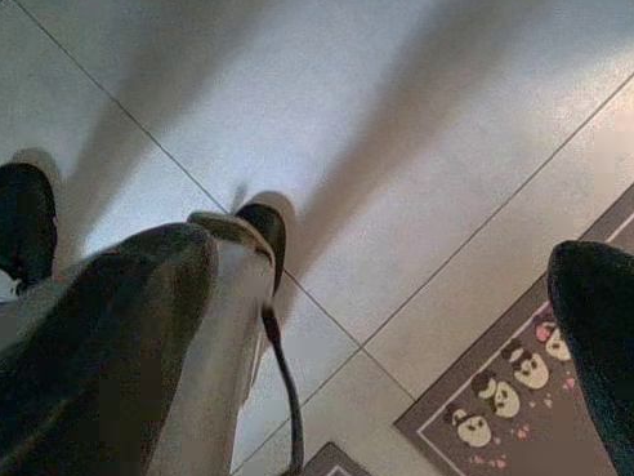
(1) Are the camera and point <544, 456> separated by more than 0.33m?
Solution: yes
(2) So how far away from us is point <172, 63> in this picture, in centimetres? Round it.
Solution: ~60cm
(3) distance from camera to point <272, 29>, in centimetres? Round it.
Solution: ~59cm
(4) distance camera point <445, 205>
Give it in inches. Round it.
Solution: ~24in
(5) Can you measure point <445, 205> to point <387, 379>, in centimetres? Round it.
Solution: ~23cm
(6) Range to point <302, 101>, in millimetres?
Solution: ~604mm
